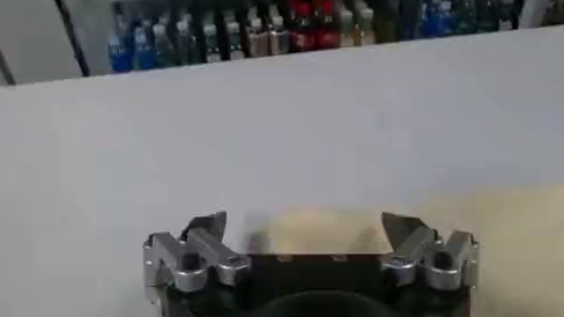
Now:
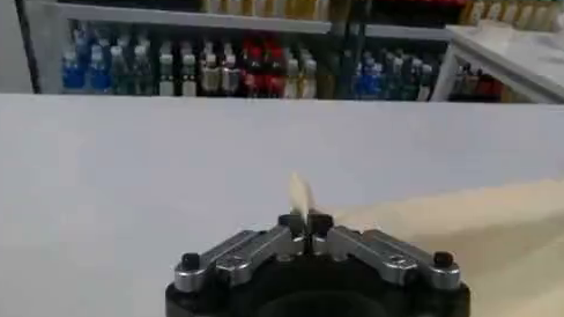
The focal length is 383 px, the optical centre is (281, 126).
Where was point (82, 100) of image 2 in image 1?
[102, 82]
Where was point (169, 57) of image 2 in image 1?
[212, 28]
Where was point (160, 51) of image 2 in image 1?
[202, 23]
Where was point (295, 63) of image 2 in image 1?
[349, 14]
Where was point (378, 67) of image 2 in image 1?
[446, 5]
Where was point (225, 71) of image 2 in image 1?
[273, 34]
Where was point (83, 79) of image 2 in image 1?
[131, 63]
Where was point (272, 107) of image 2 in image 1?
[323, 61]
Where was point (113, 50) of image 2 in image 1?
[156, 29]
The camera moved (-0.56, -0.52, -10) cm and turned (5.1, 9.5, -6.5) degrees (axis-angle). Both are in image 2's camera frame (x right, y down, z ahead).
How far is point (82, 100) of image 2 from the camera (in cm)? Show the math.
In image 1: (102, 82)
Lens distortion: small
With the camera's turn undone = (102, 82) rotated by (-5.1, -9.5, 6.5) degrees = (25, 88)
Disparity in x = 25 - 82 = -57 px
Pixels from centre = 25 - 281 = -256 px
Depth = (focal length * move right - pixels from centre * move ahead) / disparity = (383 * (-0.56) - (-256) * (-10)) / (-57) = (-214.48 - 2560) / (-57) = -2774.48 / (-57) = 48.7 cm
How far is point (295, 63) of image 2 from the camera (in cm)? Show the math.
In image 1: (349, 14)
Lens distortion: small
With the camera's turn undone = (349, 14) rotated by (-5.1, -9.5, 6.5) degrees = (294, 56)
Disparity in y = 56 - 63 = -7 px, too small to triangulate
Depth by eye: about 136.2 cm
